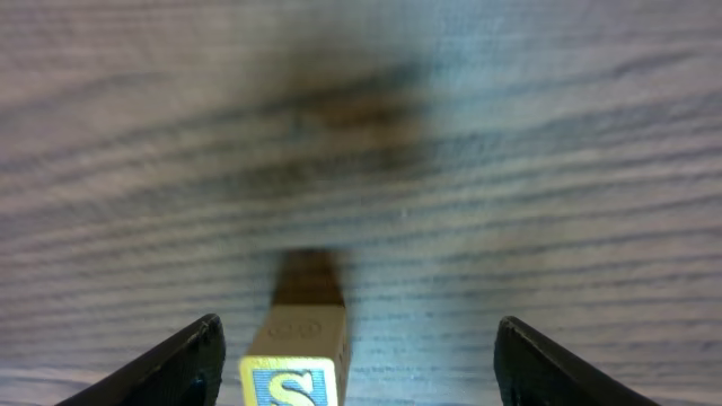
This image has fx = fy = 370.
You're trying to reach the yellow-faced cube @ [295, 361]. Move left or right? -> left
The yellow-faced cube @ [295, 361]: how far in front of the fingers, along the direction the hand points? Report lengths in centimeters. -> 0.6 cm
